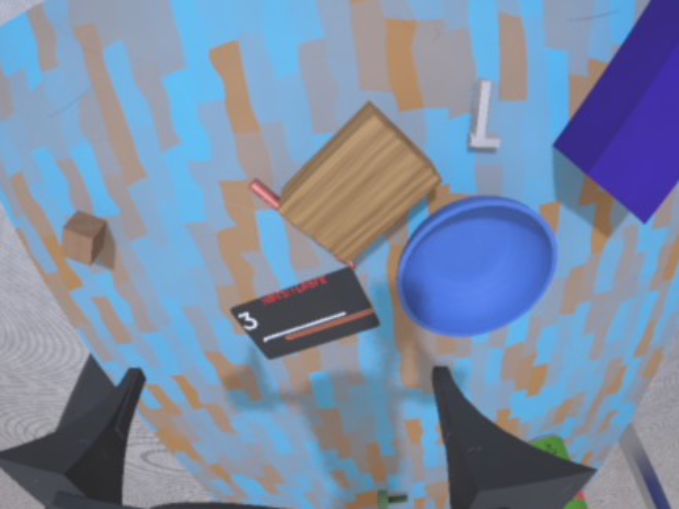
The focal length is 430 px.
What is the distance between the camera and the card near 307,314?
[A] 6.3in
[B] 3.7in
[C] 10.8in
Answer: [C] 10.8in
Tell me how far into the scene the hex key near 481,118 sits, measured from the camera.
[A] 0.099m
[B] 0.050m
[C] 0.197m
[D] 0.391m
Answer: [C] 0.197m
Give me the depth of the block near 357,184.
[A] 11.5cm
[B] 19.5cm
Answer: [B] 19.5cm
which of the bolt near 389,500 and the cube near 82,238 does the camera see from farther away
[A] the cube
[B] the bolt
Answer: [B] the bolt
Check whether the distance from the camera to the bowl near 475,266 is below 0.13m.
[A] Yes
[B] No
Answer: [B] No
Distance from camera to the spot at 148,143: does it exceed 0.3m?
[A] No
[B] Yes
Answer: [A] No
